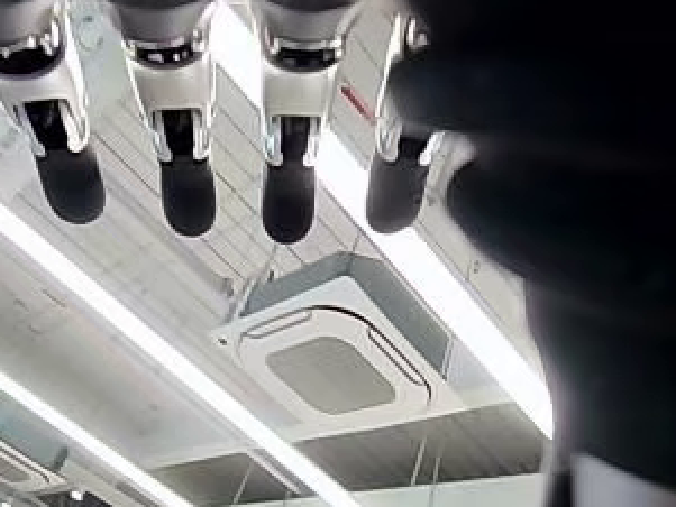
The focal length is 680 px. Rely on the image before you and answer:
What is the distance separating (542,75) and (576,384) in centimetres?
2.6

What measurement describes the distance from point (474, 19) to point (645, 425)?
0.114 ft

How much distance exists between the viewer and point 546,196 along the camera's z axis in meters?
0.056

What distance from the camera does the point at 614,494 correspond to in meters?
0.061

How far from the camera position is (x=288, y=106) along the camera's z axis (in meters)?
0.155

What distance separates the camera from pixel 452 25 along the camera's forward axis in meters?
0.055

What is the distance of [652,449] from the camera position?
0.188 ft

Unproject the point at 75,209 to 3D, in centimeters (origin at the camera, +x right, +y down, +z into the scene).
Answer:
(-6.7, -1.1, 17.0)

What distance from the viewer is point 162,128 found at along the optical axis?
15.7cm

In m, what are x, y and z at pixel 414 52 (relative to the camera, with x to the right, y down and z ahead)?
(0.006, -0.016, 0.060)

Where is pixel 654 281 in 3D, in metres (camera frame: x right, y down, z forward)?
(0.023, 0.002, 0.053)

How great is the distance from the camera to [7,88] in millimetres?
110

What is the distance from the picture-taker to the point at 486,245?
0.208ft

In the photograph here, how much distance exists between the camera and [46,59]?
10.5 centimetres
